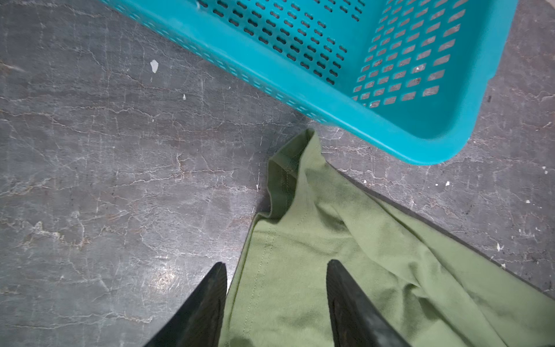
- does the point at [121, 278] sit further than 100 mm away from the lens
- yep
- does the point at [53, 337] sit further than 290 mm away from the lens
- nope
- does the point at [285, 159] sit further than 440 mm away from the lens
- nope
